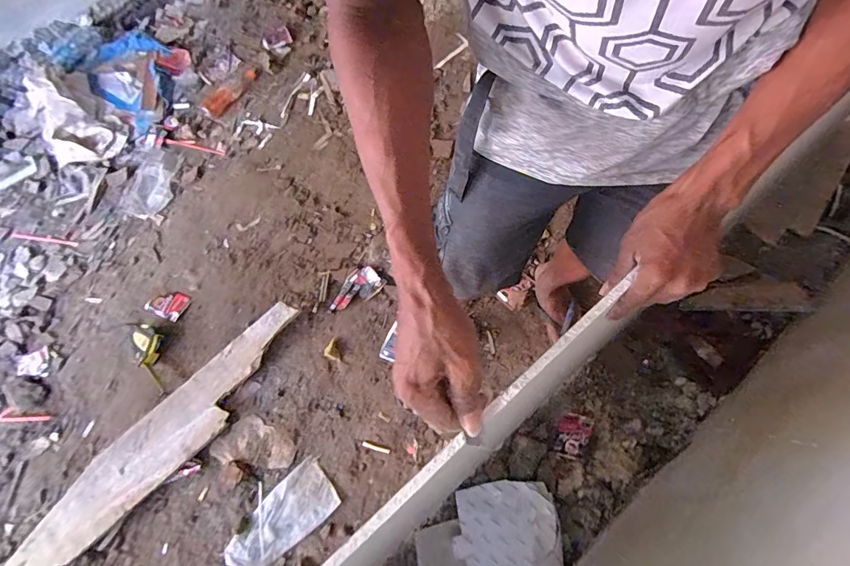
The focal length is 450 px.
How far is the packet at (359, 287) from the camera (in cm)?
131.6
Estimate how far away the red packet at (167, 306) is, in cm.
130.5
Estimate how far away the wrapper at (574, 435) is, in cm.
109.6
